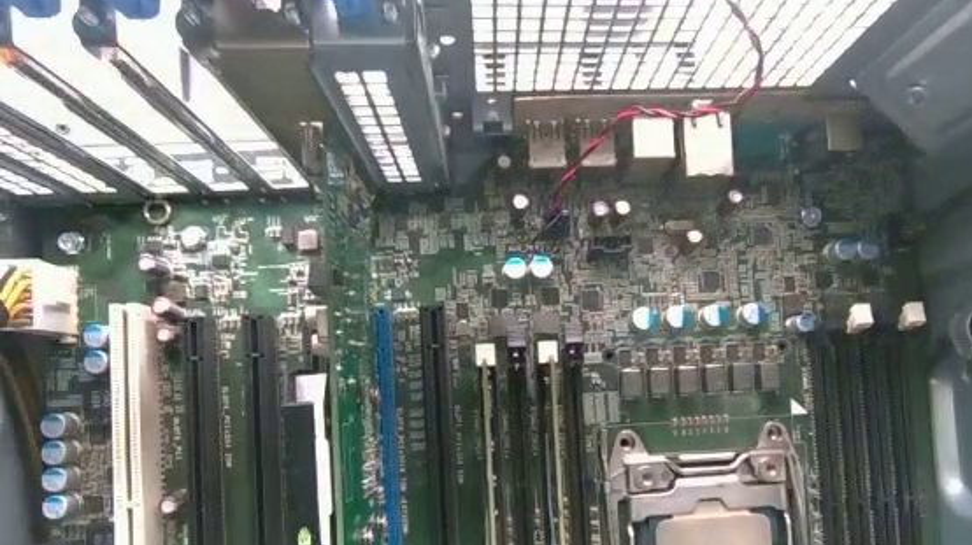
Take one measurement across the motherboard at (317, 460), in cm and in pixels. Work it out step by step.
Actual span ≈ 27.1 cm
Edges: (46, 470), (814, 443)
Apparent span = sqrt((814 - 46)^2 + (470 - 443)^2) = 768 px
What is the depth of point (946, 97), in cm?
19.9
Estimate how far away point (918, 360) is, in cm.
26.8
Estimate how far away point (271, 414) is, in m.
0.24
